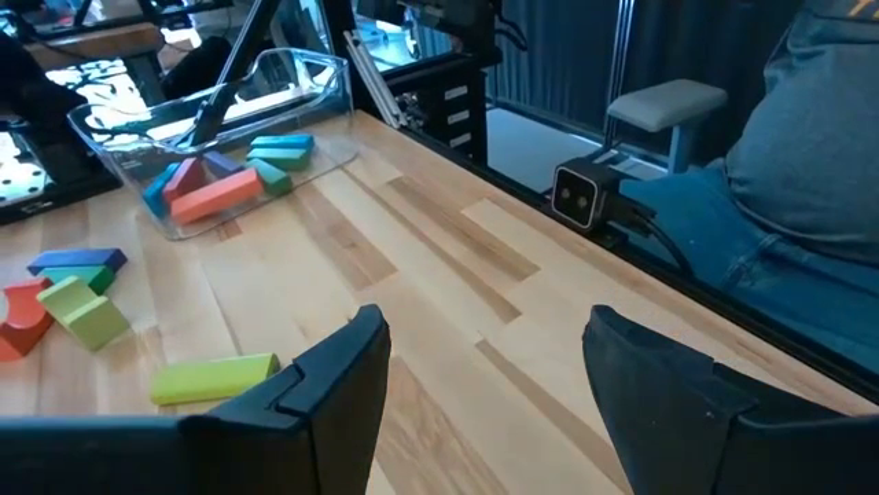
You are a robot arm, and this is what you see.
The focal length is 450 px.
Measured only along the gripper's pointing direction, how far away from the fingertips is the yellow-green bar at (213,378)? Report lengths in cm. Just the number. 13.7
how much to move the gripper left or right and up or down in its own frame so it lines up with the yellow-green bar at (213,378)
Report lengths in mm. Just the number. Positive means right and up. (-156, -115)
